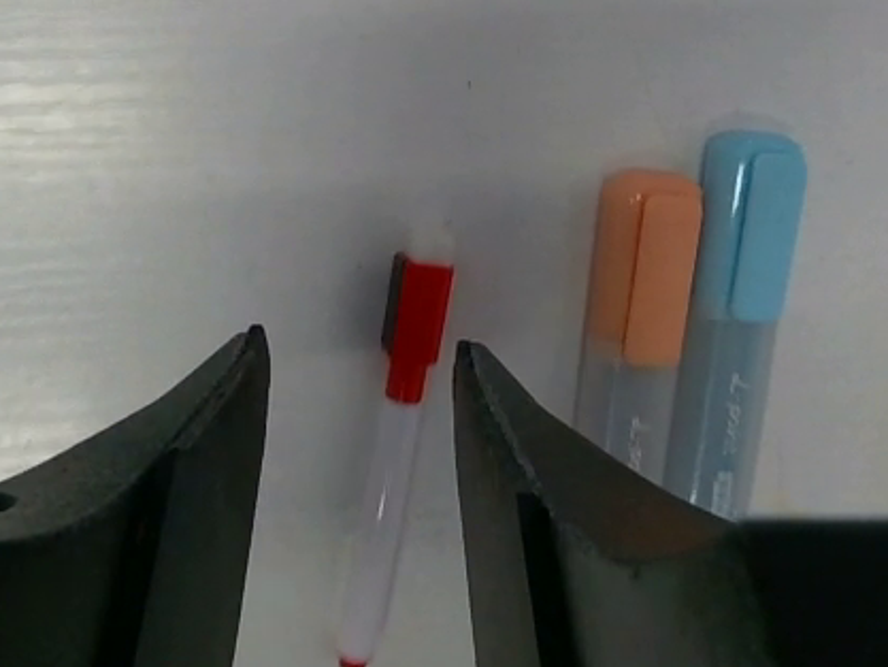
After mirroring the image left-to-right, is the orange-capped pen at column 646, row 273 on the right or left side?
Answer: left
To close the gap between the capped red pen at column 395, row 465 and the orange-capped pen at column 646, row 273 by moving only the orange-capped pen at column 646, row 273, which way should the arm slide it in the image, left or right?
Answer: left
